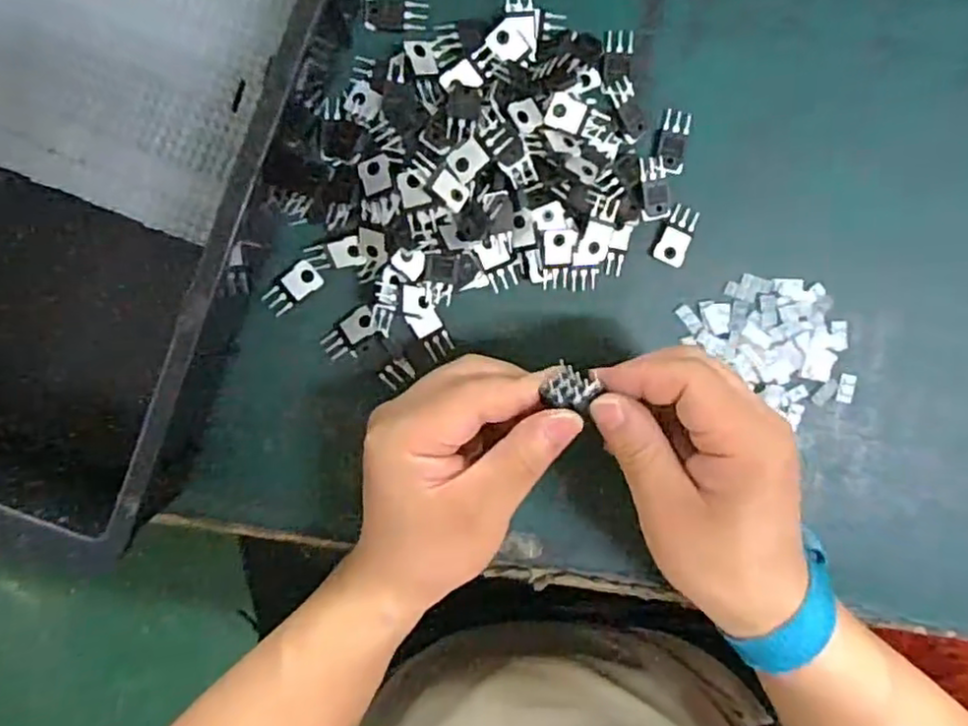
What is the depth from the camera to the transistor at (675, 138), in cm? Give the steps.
Edge pixels: (679, 110), (666, 174)
Real size parallel to the image plane ≈ 3.3 cm
Apparent size = √((679 - 666)² + (174 - 110)²) = 65 px
Focal length ≈ 660 px
Depth = focal length × real size / apparent size = 660 × 3.3 / 65 = 33.5 cm
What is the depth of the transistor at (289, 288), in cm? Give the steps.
Edge pixels: (268, 308), (317, 268)
Real size parallel to the image plane ≈ 3.2 cm
Apparent size = √((317 - 268)² + (308 - 268)²) = 63 px
Depth = focal length × real size / apparent size = 660 × 3.2 / 63 = 33.5 cm
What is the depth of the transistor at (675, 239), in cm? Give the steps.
Edge pixels: (688, 207), (665, 264)
Real size parallel to the image plane ≈ 3.2 cm
Apparent size = √((688 - 665)² + (264 - 207)²) = 61 px
Depth = focal length × real size / apparent size = 660 × 3.2 / 61 = 34.6 cm
